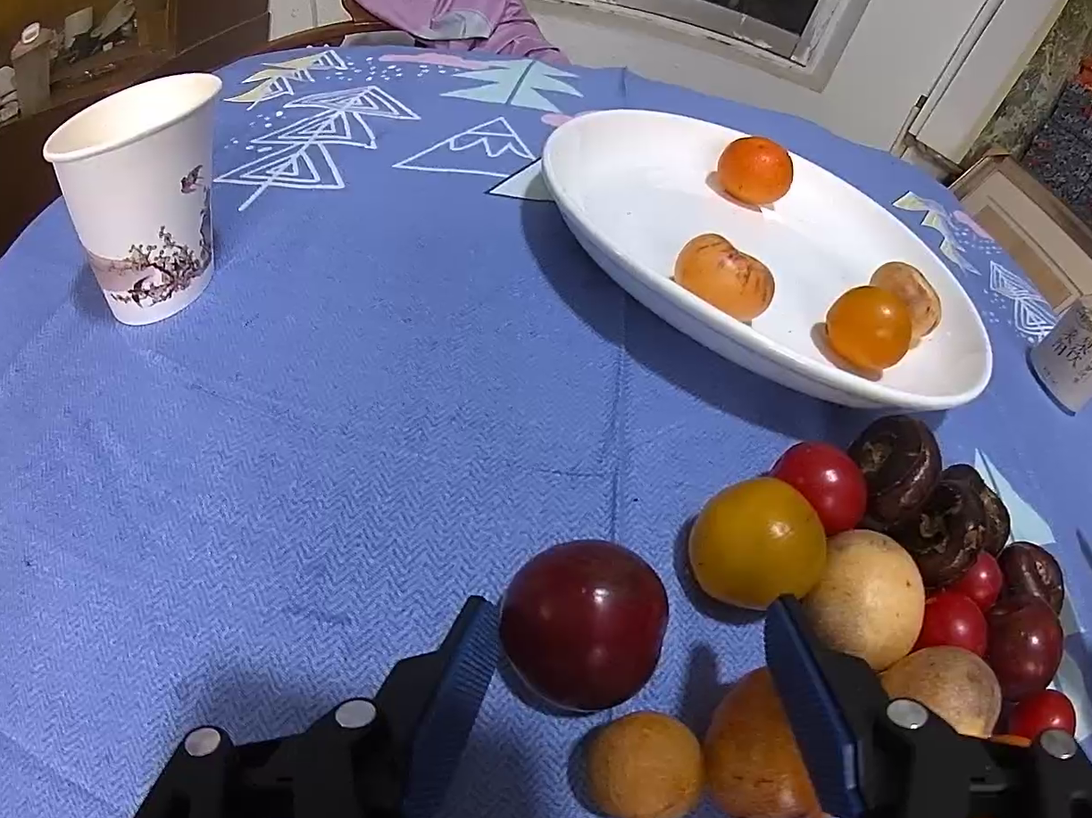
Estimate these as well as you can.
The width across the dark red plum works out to 3.6 centimetres.
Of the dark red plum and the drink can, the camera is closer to the dark red plum.
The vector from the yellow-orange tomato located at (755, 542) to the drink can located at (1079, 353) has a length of 36.9 centimetres.
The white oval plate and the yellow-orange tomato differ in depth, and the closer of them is the yellow-orange tomato.
